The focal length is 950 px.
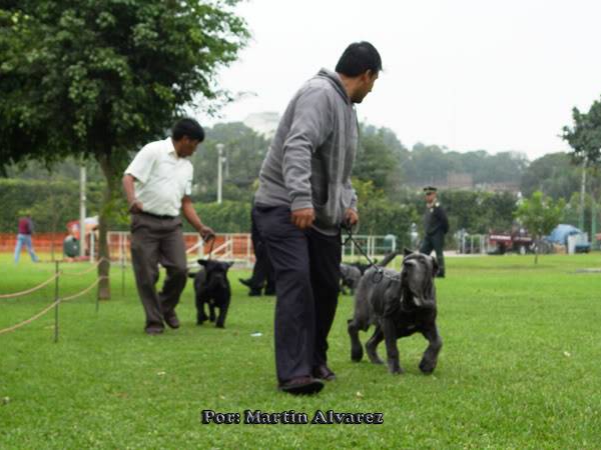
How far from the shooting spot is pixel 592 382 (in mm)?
6421

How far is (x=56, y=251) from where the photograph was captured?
4841 centimetres

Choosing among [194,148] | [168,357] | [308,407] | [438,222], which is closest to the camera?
[308,407]

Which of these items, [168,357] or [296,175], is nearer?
[296,175]

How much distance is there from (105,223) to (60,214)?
35341 mm

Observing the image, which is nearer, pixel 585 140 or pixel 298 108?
pixel 298 108

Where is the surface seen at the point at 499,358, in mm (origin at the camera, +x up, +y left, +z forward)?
(-1083, -1611, 7698)

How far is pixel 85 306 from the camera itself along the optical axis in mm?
14299

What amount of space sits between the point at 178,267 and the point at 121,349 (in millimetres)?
2026

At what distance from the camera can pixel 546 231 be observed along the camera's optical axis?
128 feet

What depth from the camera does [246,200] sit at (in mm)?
68502

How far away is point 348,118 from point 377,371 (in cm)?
191

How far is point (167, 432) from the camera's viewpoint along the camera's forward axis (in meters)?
4.83

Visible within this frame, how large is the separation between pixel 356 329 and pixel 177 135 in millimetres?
3616

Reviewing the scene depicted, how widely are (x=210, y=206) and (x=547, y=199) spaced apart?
1787 cm

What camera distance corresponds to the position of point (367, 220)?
42998 millimetres

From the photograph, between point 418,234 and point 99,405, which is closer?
point 99,405

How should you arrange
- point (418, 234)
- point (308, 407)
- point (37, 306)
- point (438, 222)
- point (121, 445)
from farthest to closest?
point (418, 234), point (438, 222), point (37, 306), point (308, 407), point (121, 445)

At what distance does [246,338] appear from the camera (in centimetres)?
961

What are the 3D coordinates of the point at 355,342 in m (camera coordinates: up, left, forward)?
(-0.94, -0.44, 7.62)

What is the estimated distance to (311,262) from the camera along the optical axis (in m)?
6.44

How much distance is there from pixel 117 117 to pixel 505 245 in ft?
123

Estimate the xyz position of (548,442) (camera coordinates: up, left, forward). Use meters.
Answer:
(-1.04, -1.19, 4.54)
